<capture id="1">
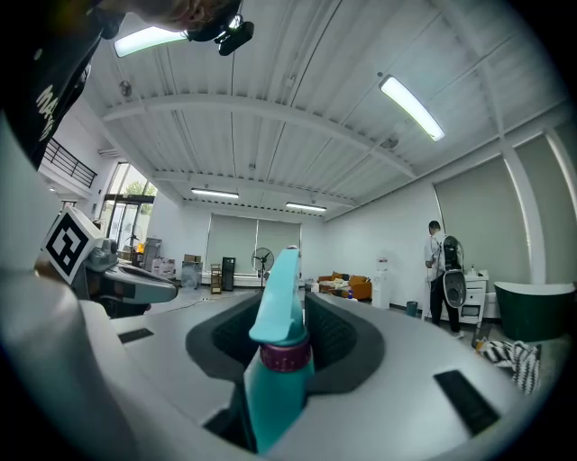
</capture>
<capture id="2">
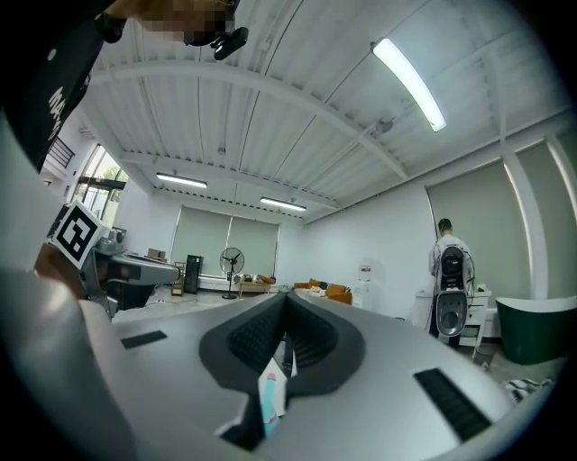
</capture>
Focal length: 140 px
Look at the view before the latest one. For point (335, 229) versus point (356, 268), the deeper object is point (335, 229).
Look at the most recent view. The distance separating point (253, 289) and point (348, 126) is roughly 4.19 m.
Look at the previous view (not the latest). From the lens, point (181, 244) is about 3.82 m away.
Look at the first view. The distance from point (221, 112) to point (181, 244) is 4.23 m.
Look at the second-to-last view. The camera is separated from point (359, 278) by 3.31 m.
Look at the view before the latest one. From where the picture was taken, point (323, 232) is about 5.33 m away.
